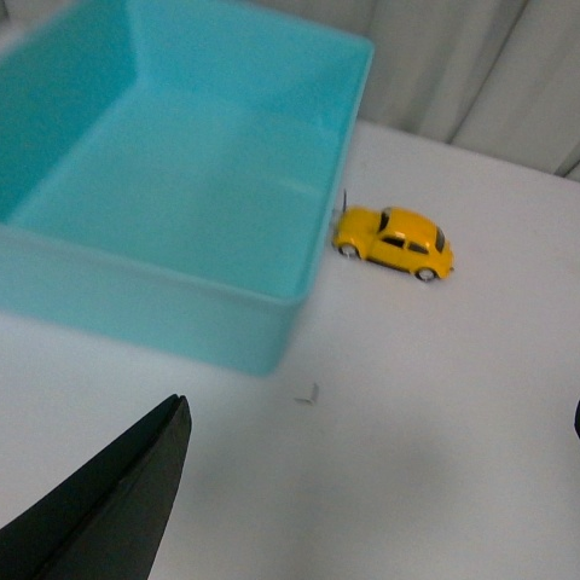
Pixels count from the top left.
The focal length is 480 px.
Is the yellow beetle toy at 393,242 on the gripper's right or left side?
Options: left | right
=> right
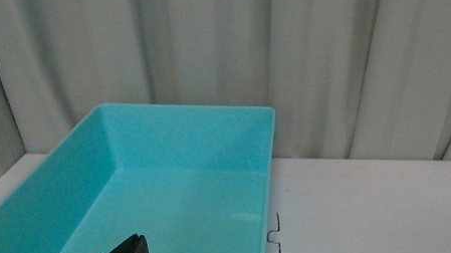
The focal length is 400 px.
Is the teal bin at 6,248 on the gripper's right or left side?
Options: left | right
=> left
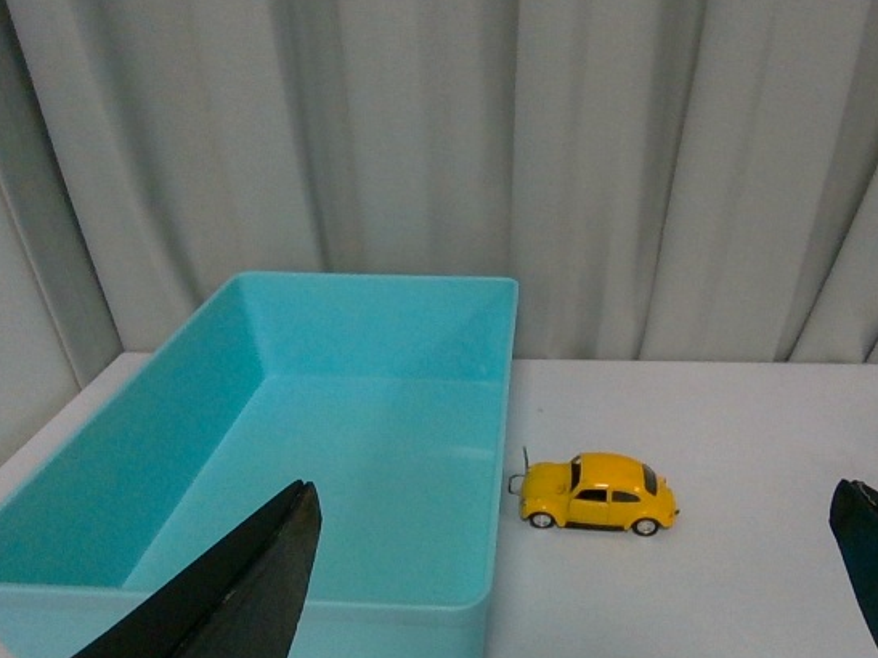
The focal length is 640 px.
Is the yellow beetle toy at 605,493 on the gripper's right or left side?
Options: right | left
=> right
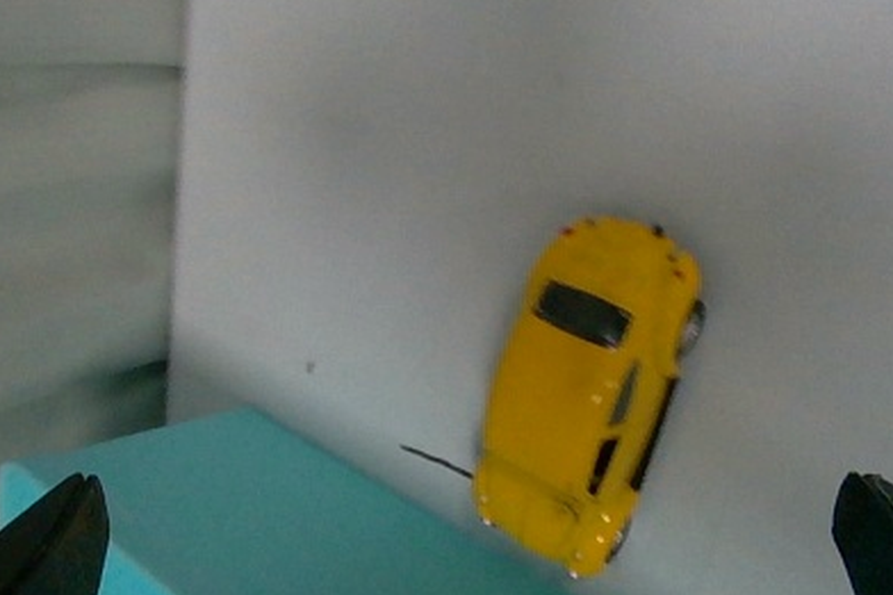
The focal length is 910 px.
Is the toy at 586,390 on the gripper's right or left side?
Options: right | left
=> right
